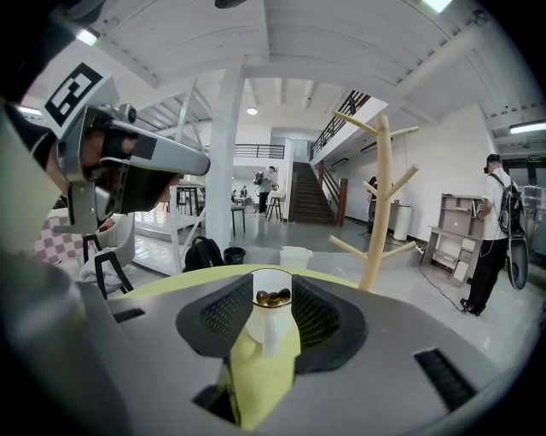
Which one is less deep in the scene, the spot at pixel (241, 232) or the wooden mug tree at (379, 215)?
Going with the wooden mug tree at (379, 215).
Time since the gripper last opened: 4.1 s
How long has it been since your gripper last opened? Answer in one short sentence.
It has been 4.1 s since my gripper last opened.
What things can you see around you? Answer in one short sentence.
I see a white cup between gripper fingers, a yellow-green table, a wooden peg stand, a black backpack, stairs, a desk and some people.
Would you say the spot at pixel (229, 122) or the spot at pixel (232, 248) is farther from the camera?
The spot at pixel (232, 248) lies farther out.
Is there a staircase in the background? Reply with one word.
Yes
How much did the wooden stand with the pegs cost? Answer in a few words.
I can't tell from the photo.
